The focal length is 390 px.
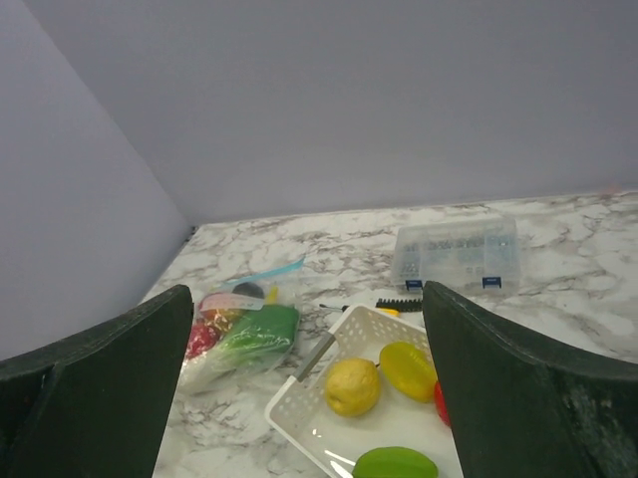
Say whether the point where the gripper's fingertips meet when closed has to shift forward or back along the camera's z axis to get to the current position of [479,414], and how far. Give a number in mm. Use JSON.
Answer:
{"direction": "back", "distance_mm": 54}

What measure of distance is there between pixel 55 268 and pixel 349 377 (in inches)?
27.26

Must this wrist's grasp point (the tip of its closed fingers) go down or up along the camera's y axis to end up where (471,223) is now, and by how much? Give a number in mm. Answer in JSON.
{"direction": "up", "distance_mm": 51}

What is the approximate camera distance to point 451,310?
4.50 inches

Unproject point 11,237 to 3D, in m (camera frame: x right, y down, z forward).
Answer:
(-0.608, -0.007, 0.758)

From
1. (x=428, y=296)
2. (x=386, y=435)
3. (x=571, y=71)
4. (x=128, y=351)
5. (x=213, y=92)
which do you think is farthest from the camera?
(x=213, y=92)

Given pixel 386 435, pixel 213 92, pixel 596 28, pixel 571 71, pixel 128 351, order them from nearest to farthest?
1. pixel 128 351
2. pixel 386 435
3. pixel 596 28
4. pixel 571 71
5. pixel 213 92

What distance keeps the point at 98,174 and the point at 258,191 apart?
38.0cm

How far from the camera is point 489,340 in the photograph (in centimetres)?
8.8

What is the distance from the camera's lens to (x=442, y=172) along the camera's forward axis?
2.554 ft

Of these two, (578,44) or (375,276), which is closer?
(578,44)

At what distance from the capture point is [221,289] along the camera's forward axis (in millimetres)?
808

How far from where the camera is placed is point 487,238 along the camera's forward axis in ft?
2.146

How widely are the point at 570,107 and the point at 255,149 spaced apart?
61.1cm

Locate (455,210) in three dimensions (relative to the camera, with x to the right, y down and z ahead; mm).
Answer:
(270, -62, 790)

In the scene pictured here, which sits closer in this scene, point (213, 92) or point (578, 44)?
point (578, 44)

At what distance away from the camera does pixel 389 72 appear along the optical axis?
2.204ft

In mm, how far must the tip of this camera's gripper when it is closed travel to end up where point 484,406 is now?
75

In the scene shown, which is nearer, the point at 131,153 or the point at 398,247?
the point at 398,247

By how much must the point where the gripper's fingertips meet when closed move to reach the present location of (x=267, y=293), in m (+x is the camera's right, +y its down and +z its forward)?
(-0.103, 0.086, 0.645)

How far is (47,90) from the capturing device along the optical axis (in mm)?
832

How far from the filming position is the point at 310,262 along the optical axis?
826 millimetres

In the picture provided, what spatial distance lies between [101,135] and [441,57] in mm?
787

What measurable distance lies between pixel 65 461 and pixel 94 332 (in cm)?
3.1

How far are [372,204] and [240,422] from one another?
524mm

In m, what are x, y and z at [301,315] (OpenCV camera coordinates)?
(-0.037, 0.136, 0.721)

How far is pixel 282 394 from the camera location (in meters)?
0.511
